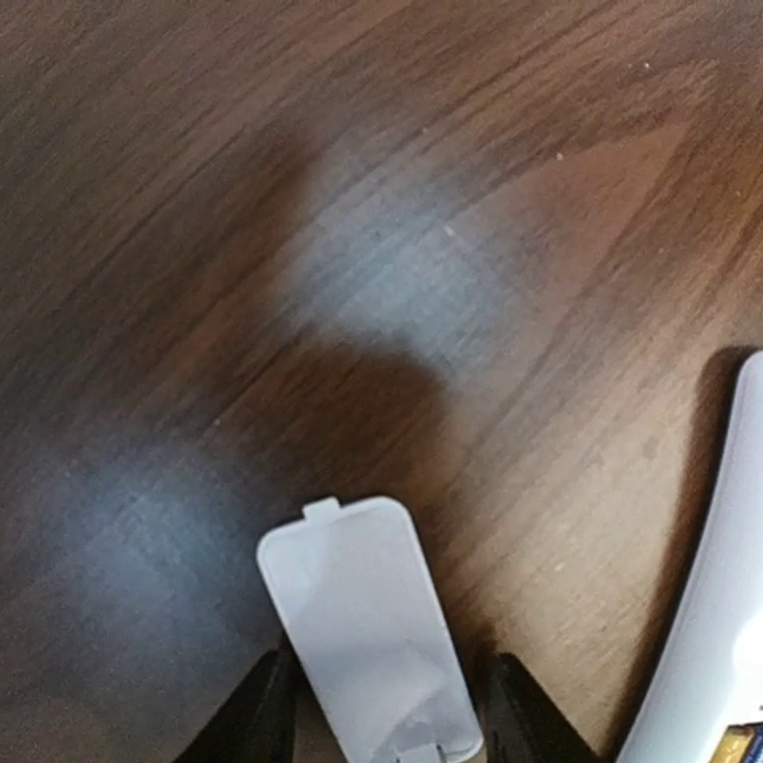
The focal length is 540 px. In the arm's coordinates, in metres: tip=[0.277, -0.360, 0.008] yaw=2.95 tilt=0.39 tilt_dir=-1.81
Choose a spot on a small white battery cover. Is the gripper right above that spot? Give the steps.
Small white battery cover: pixel (347, 578)
Where the gripper would land: (389, 678)
Gap right in the image ≈ -0.007 m
Gap up in the image ≈ 0.022 m
Image right, in the arm's axes = (cos(yaw), sin(yaw)) = (cos(2.95), sin(2.95)) = (-0.982, 0.190)
Image up, in the arm's axes = (-sin(yaw), cos(yaw)) = (-0.190, -0.982)
Move = gap right × image right + gap up × image up = -0.007 × (-0.982, 0.190) + 0.022 × (-0.190, -0.982) = (0.003, -0.023) m
New position = tip + move = (0.277, -0.360) + (0.003, -0.023) = (0.280, -0.383) m
Length of the move = √(0.003² + (-0.023)²) = 0.023 m
Lined up (within 0.02 m)? 0.023 ≥ 0.02, so no
